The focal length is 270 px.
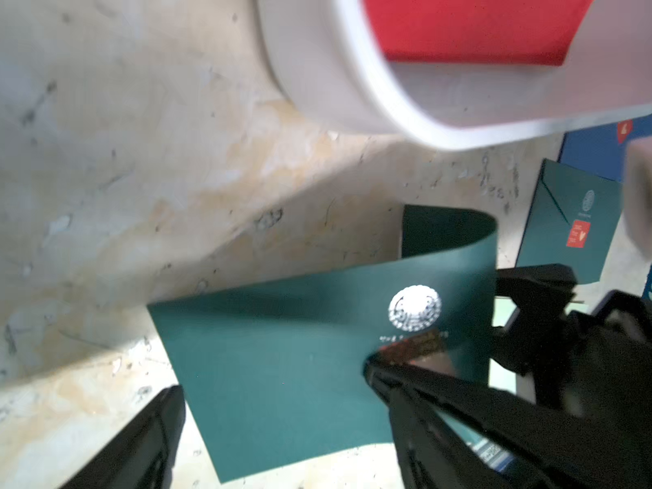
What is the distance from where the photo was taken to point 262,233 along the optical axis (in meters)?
0.127

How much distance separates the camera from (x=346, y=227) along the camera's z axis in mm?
154

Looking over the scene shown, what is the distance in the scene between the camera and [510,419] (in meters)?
0.097

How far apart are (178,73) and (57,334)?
0.335ft

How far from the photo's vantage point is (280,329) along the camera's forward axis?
0.384 ft

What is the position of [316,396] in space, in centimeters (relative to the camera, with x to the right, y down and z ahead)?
(-0.6, 6.9, 13.3)

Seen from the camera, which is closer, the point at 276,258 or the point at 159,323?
the point at 159,323

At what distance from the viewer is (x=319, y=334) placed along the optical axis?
0.120 meters

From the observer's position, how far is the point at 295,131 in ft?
0.414

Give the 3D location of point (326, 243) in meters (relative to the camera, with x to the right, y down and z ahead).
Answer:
(-0.001, -0.001, 0.149)

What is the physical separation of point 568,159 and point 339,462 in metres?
0.312

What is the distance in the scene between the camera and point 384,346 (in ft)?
0.413

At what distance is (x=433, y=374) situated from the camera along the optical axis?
0.371 ft

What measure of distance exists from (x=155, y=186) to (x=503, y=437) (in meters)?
0.147

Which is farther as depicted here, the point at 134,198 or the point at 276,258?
the point at 276,258

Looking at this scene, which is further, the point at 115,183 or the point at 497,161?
the point at 497,161

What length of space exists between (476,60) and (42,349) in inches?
10.16
